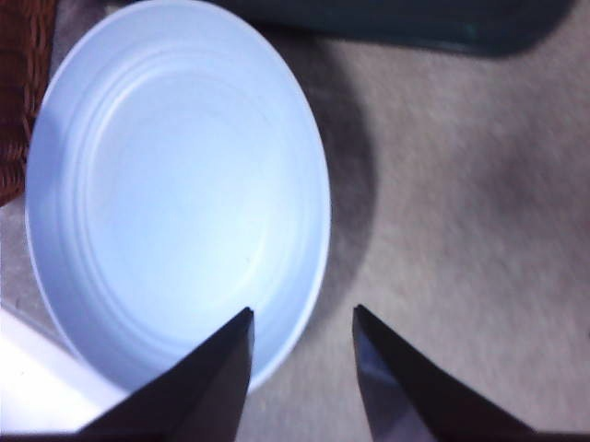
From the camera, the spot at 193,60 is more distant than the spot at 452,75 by 5.7 cm.
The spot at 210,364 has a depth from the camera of 8.7 cm.
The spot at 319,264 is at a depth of 17.3 cm.
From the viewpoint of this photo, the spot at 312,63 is 19.7 cm away.
